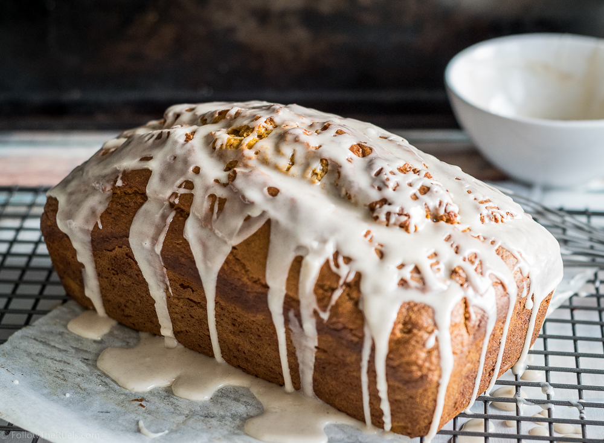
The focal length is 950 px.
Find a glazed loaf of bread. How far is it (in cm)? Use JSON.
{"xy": [306, 258], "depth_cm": 39.5}
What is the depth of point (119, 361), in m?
0.442
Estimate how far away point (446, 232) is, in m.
0.399
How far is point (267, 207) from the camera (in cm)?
40.6
